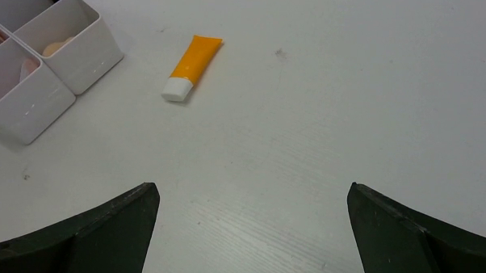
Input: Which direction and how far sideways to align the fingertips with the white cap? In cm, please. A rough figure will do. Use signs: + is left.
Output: +9
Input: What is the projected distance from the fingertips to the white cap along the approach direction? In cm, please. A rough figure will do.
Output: 23
